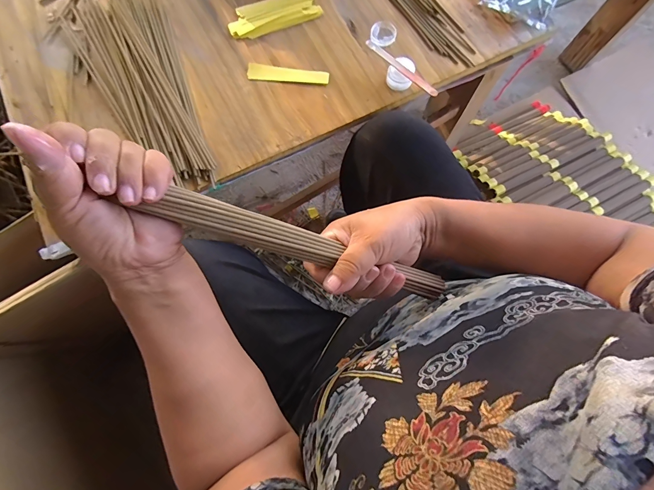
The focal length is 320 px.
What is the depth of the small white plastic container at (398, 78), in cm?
45.3
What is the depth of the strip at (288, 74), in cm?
46.4
